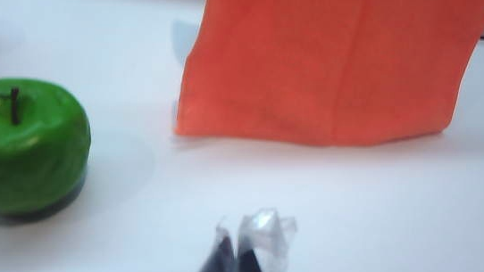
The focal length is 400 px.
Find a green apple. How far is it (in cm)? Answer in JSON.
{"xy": [37, 138], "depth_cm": 22.8}
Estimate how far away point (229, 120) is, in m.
0.355
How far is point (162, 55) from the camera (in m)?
0.425
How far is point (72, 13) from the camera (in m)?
0.439
